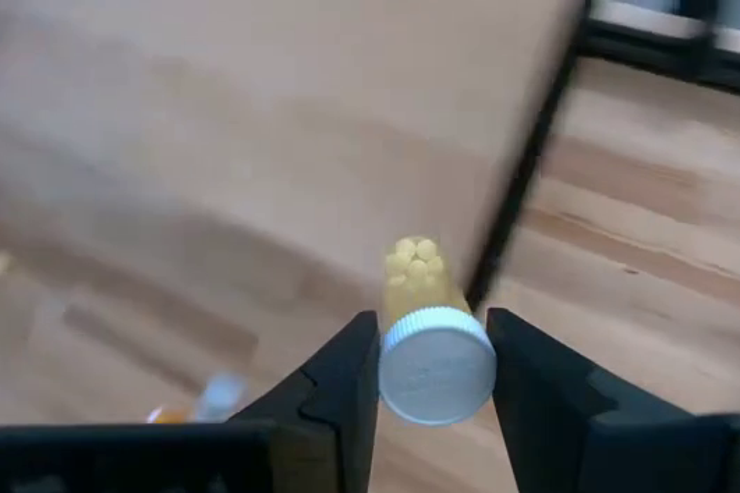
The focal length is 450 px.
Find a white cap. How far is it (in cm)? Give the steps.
Location: (438, 355)
Edges: (437, 307), (437, 425)
Apparent size = 425 - 307 = 118 px
True size ≈ 2.6 cm
Depth = focal length × true size / apparent size = 450 × 2.6 / 118 = 9.9 cm
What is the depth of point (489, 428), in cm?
37.5
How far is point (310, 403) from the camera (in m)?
0.063
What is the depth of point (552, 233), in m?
0.361
